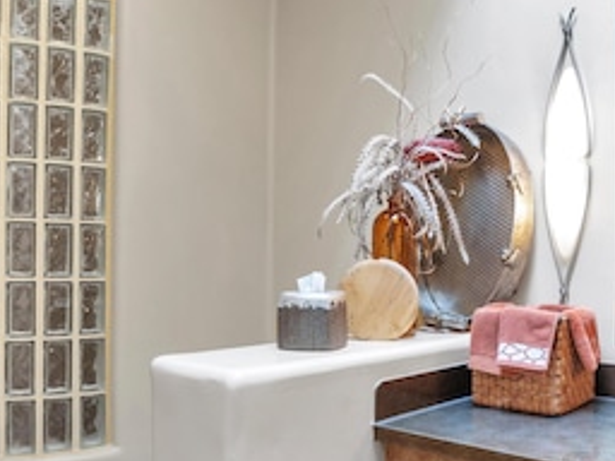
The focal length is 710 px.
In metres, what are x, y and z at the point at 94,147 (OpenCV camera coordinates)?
(-0.73, -0.29, 2.70)

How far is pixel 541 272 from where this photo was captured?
82.6 inches

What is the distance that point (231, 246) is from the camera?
297cm

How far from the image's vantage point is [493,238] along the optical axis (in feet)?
7.03

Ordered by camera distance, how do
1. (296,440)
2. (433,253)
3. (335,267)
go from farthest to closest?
(335,267) > (433,253) > (296,440)

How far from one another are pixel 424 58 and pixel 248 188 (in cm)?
95

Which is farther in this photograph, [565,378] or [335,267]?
[335,267]

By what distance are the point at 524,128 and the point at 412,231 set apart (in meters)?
0.48

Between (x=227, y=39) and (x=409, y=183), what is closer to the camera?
(x=409, y=183)

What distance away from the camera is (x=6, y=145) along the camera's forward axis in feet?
8.48

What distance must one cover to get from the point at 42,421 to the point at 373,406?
1405 millimetres

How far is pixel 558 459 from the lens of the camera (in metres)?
1.36

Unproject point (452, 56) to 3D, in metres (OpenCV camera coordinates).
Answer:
(0.51, -0.59, 2.39)

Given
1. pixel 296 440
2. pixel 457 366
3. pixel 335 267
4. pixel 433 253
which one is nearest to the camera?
pixel 296 440

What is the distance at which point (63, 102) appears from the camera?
265 cm

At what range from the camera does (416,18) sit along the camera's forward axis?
252cm

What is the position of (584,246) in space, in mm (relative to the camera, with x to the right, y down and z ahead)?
(832, 46, 1994)

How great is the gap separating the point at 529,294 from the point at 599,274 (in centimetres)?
24

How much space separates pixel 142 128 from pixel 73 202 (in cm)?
36

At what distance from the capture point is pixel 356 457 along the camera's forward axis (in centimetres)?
167

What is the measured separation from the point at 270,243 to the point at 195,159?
0.48m

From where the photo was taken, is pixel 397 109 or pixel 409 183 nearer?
pixel 409 183

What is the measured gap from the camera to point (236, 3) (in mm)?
3023
